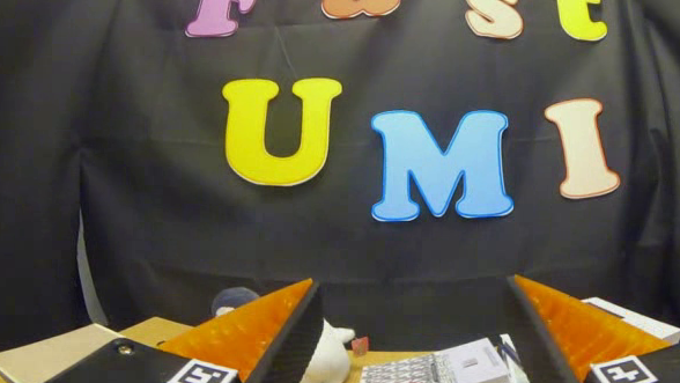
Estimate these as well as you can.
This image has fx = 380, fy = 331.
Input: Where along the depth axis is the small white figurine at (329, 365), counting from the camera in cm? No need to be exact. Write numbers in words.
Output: sixty-one centimetres
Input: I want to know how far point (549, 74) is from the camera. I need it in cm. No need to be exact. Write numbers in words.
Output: eighty-eight centimetres
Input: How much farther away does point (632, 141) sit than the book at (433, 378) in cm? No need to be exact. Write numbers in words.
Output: twenty-eight centimetres
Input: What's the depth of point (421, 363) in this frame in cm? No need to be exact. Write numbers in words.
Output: fifty-eight centimetres
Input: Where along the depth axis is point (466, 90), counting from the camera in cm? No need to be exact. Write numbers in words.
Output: ninety-two centimetres
